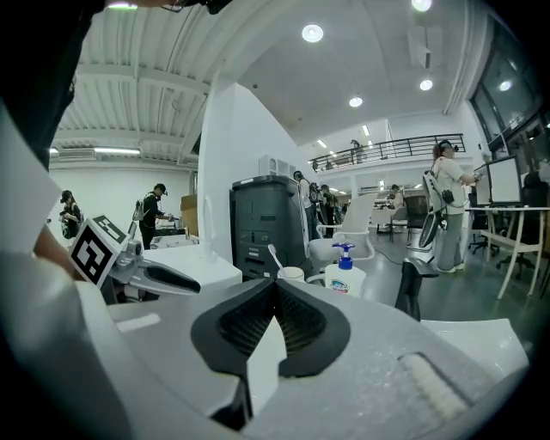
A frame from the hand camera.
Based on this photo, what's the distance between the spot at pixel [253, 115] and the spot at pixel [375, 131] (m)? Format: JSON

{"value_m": 5.64}

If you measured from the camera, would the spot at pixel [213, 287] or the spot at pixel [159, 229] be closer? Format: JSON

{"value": "spot at pixel [213, 287]"}

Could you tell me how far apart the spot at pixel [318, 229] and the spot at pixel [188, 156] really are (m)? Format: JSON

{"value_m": 3.66}

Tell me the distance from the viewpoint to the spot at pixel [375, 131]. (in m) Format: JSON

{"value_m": 4.32}

